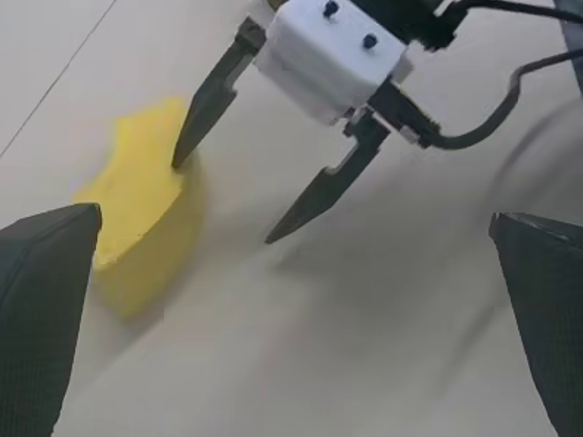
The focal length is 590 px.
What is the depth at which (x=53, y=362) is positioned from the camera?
79 millimetres

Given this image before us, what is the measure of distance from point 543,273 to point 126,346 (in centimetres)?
25.0

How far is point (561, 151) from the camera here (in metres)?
0.374

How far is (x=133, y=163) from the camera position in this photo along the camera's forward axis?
0.308 meters

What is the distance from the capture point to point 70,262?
8.6cm

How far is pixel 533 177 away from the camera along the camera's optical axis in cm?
36.1

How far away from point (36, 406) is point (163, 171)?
0.237 m

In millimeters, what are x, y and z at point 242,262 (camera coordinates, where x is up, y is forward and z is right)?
(-24, 327, -28)

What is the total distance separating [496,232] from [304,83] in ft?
0.471

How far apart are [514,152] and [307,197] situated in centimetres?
16.2

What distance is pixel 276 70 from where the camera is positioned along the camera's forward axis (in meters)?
0.237

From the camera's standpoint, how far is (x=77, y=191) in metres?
0.365

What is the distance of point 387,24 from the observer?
0.806 ft

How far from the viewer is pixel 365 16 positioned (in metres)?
0.229

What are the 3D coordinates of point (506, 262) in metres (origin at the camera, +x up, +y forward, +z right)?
(-0.007, 0.102, 0.037)

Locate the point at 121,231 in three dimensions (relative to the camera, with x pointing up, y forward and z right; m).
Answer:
(-0.006, 0.276, -0.082)
